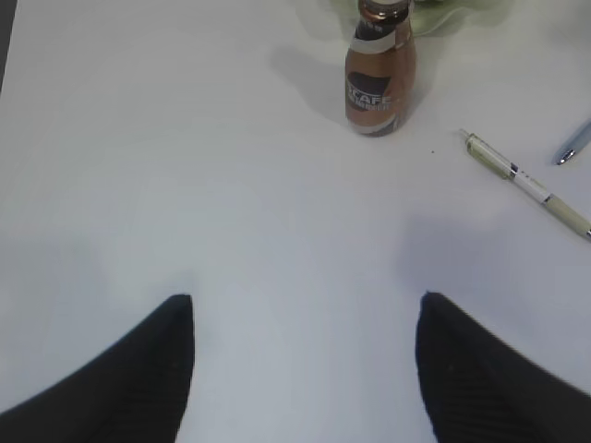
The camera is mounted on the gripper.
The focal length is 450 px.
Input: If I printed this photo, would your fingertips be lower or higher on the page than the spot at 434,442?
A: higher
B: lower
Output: A
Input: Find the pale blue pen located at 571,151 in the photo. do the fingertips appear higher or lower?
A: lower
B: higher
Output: A
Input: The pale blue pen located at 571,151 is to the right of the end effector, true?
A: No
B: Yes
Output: B
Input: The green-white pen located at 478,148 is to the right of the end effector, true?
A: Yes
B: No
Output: A
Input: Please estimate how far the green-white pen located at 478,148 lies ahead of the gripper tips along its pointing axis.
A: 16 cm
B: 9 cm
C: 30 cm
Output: C
